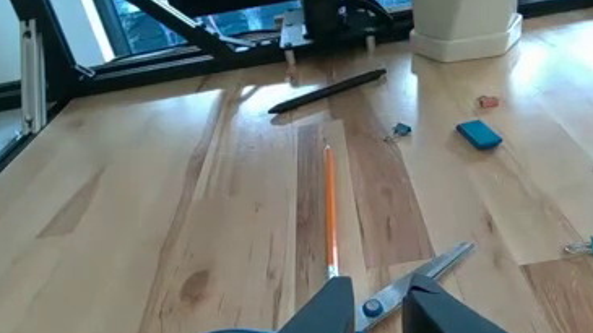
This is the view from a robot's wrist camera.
Looking at this photo, is the spot at pixel (268, 134) or the spot at pixel (561, 190) farther from where the picture was taken? Answer: the spot at pixel (268, 134)
I'd like the distance from the camera to the spot at pixel (155, 127). A rough figure will do. Answer: approx. 25 inches
Less than 12 inches between the lens and the spot at pixel (429, 25)? Answer: no
Tell me if the spot at pixel (398, 286) is beyond 6.9 inches from the camera. Answer: yes
Which is at a greater distance from the camera, the spot at pixel (255, 46) or the spot at pixel (255, 263)? Answer: the spot at pixel (255, 46)
